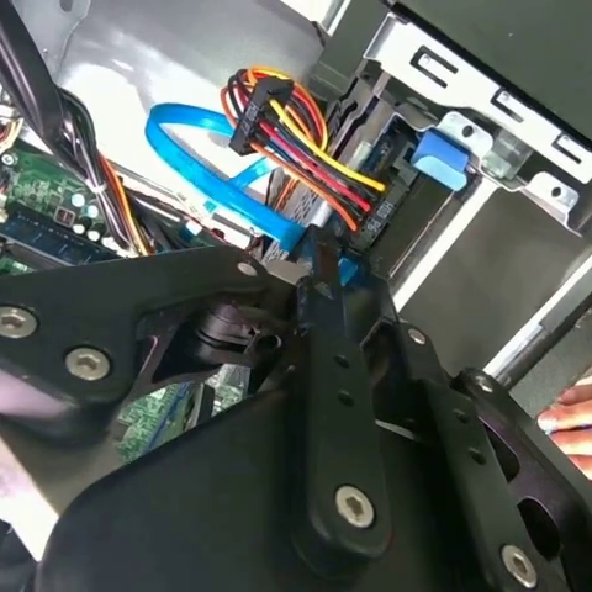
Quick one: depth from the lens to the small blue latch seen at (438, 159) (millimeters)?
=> 142 millimeters
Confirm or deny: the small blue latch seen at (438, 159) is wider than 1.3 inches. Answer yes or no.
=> no
